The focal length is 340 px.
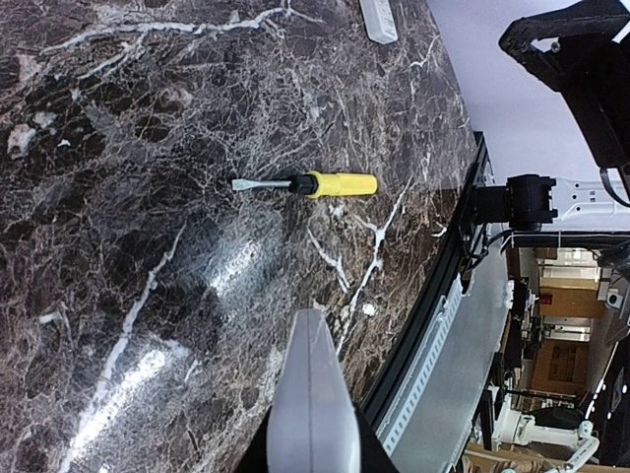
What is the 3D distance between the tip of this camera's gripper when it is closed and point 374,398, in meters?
0.261

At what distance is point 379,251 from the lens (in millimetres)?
317

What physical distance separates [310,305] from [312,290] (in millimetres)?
12

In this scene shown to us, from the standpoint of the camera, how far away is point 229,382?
0.195 m

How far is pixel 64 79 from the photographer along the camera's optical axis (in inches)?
4.79

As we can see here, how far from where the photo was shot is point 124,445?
14.2 cm

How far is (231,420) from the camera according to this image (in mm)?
195

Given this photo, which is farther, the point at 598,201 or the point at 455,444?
the point at 455,444

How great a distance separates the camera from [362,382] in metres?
0.301

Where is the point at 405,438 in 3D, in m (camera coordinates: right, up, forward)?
(0.128, -0.261, 0.375)

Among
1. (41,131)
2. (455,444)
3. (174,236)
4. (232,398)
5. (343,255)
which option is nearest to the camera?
(41,131)

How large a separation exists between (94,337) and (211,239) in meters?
0.084

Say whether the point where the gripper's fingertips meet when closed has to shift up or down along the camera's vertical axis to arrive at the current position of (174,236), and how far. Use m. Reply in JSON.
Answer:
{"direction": "up", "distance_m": 0.055}

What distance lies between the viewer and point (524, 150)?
60.3 cm

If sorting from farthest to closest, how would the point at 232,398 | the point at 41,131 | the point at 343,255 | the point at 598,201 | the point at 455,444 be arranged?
the point at 455,444
the point at 598,201
the point at 343,255
the point at 232,398
the point at 41,131

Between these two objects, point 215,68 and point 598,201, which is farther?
point 598,201

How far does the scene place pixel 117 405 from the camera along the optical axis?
5.60 inches

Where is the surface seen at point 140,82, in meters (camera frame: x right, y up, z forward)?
(-0.088, 0.083, 0.152)

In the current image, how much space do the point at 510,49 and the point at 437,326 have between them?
15.22 inches

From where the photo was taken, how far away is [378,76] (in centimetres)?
32.3

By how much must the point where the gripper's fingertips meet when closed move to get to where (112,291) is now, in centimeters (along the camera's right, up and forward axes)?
(-9.7, 2.8, 5.3)

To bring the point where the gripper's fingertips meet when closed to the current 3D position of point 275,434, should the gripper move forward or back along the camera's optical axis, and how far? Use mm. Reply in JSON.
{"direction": "back", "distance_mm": 39}

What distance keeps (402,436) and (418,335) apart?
13.4 cm

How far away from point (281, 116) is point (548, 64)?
0.564 ft

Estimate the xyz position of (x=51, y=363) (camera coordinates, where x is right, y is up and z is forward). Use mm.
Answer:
(-120, -59, 120)

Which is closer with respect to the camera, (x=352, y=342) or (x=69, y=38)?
(x=69, y=38)

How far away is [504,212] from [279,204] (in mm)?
420
